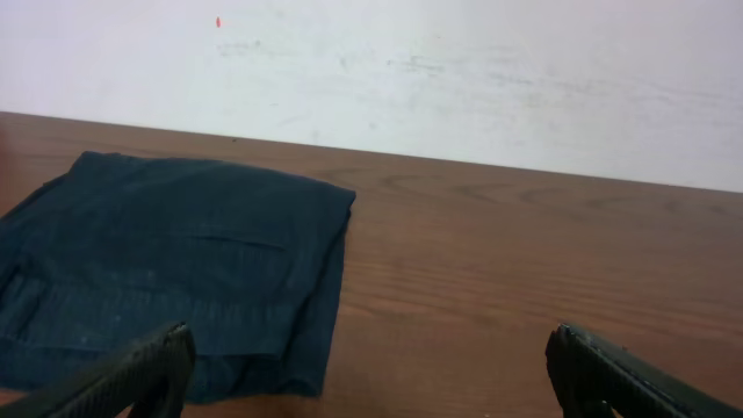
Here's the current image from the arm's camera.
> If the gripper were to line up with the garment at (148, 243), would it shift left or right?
Left
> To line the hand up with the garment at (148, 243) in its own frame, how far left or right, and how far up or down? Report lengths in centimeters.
Left: 17.7 centimetres; down: 8.0 centimetres
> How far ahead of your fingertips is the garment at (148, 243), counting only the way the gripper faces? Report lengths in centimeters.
18.0 centimetres
